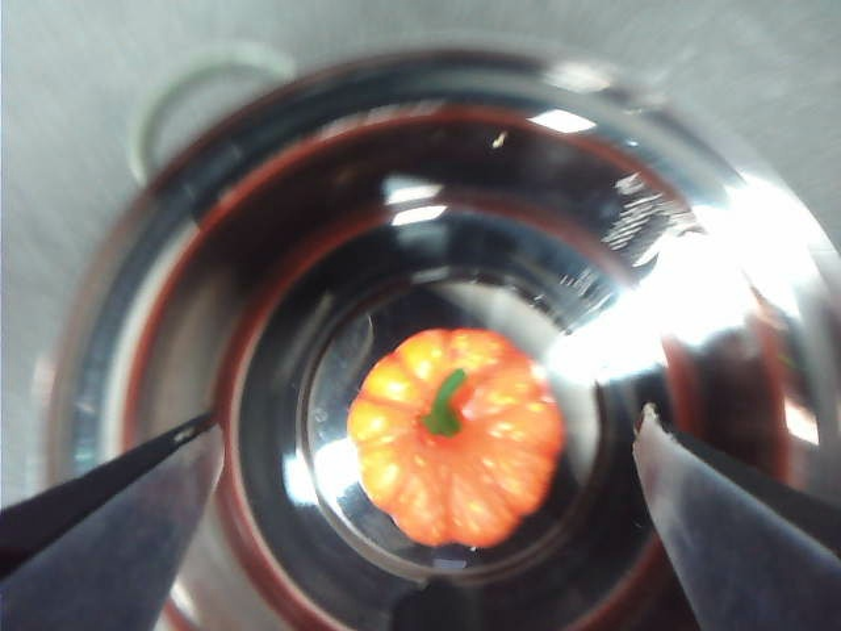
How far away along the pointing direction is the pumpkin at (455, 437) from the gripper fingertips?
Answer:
Roughly 51 millimetres ahead of the tips.
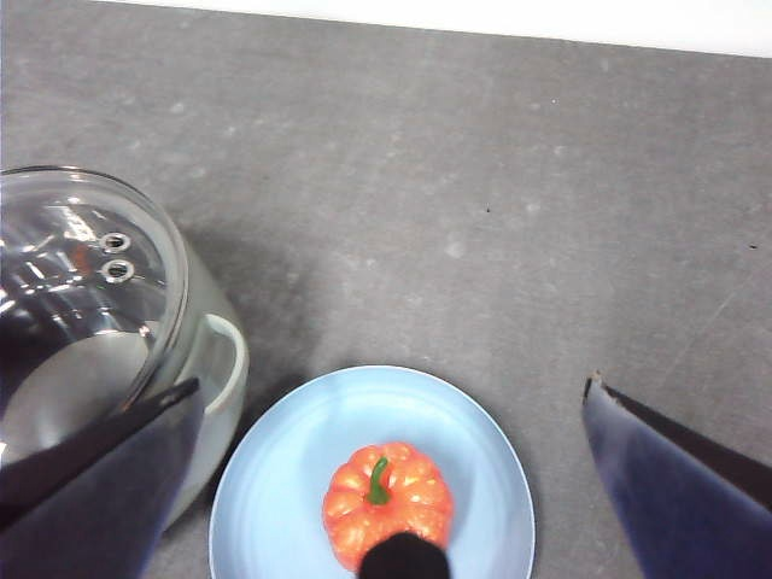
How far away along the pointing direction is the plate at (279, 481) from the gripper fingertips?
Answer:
Roughly 182 millimetres ahead of the tips.
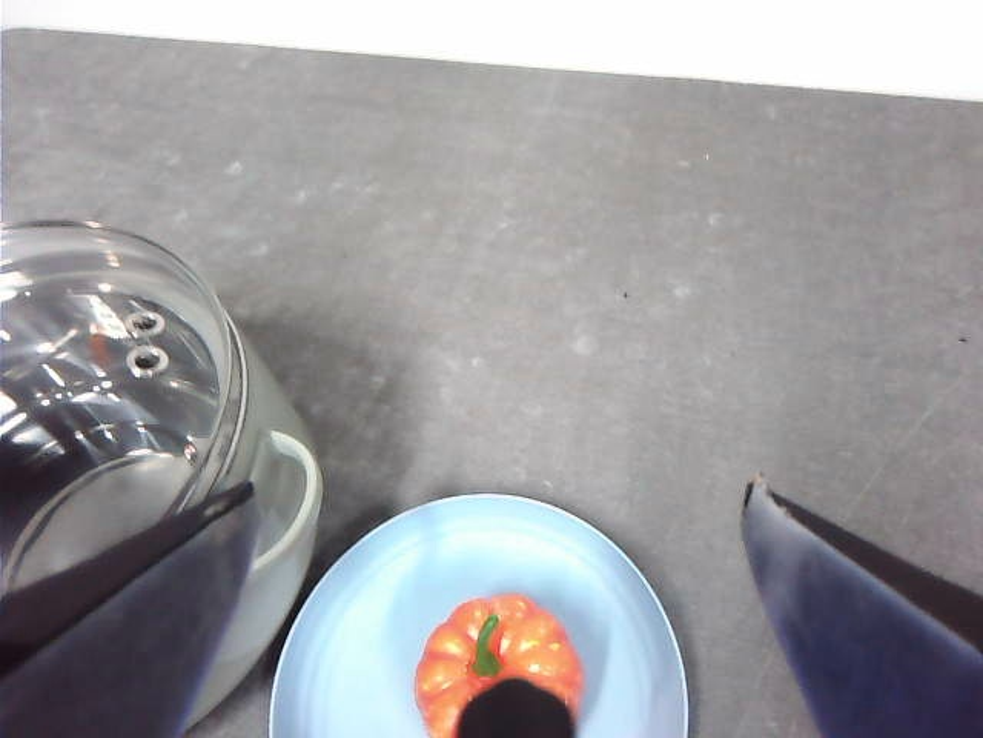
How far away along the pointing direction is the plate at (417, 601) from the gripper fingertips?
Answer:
Roughly 193 millimetres ahead of the tips.
